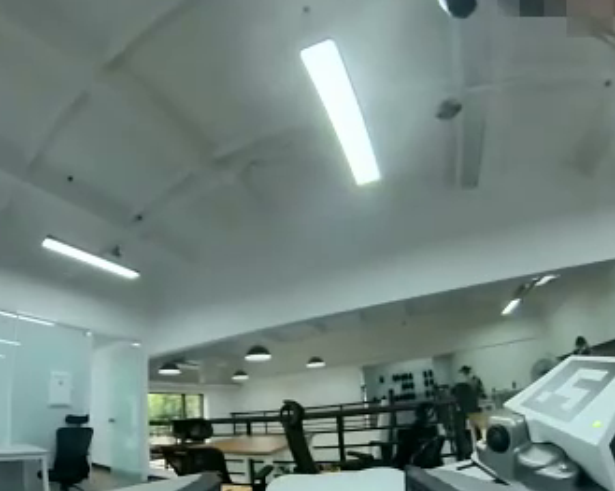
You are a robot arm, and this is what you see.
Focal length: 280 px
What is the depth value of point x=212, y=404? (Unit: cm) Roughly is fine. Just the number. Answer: 486
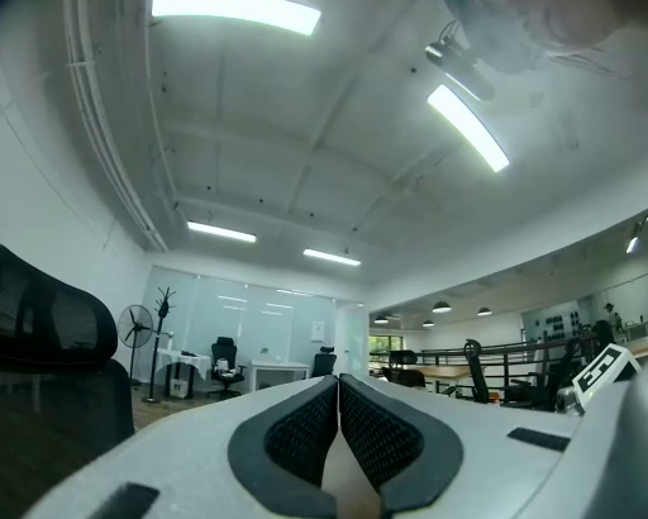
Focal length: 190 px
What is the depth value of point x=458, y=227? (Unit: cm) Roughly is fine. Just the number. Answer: 306
